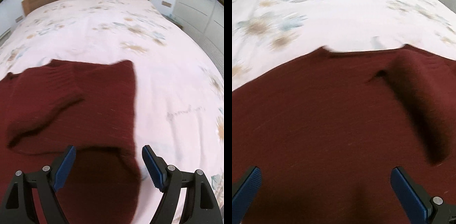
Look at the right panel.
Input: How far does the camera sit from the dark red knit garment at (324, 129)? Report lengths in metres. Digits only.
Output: 0.18
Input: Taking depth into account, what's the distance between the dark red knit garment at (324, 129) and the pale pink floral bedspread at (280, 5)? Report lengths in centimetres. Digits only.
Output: 42
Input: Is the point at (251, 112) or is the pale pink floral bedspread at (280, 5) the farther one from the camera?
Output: pale pink floral bedspread at (280, 5)
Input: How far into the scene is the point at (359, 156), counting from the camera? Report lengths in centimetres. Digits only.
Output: 17
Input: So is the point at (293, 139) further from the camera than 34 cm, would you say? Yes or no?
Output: no
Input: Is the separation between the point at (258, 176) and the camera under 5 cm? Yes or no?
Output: no
